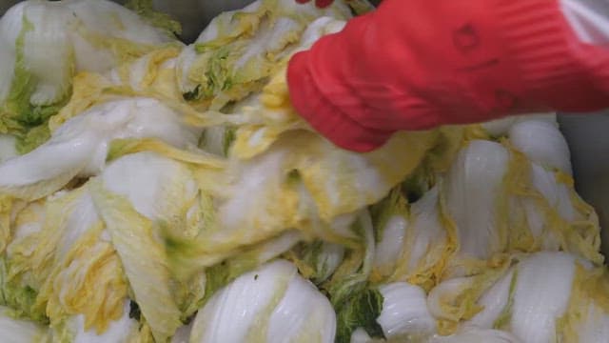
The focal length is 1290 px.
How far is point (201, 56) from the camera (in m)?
1.512
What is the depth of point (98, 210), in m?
1.302
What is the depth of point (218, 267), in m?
1.288
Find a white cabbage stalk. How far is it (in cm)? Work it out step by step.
Pixel: (477, 196)
Opposite edges: (475, 256), (480, 140)
Span in the image = √((480 - 475)² + (256 - 140)²) = 116 px
Actual span ≈ 12.0 cm
Distance from the camera = focal length · actual span / span in the image = 1290 · 12.0 / 116 = 133.4 cm
